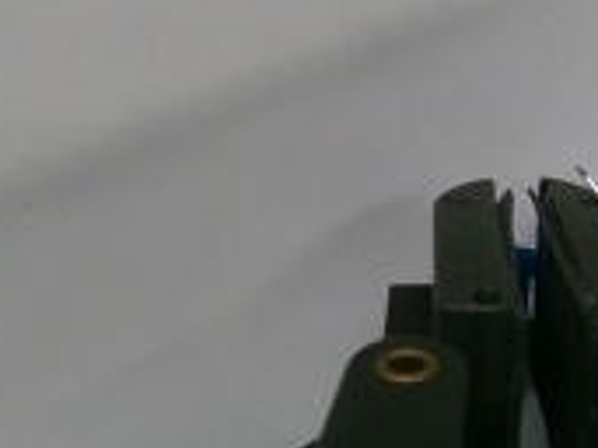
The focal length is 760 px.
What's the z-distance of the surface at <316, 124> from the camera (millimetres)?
130 mm.

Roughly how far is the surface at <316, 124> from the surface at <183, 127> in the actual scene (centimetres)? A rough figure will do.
2 cm.

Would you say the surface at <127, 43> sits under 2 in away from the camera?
Nope.

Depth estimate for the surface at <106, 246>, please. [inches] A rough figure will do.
5 in.

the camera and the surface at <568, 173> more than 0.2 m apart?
Nope.

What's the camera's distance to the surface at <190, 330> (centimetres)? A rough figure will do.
11 cm.

